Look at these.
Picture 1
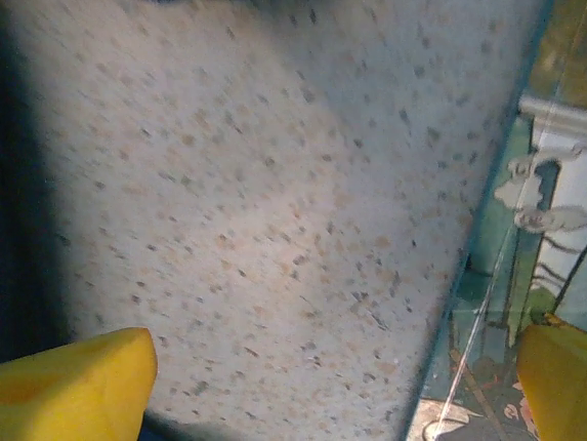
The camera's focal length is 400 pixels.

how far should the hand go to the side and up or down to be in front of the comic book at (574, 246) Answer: Move 5.8 cm right and 1.9 cm up.
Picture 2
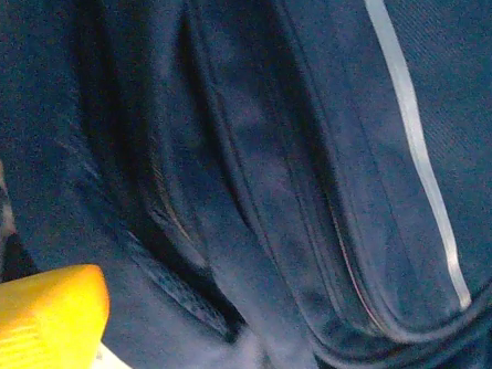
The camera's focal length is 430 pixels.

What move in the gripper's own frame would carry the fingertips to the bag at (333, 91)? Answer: The bag at (333, 91) is 1.0 cm right, 1.0 cm up and 9.4 cm forward.
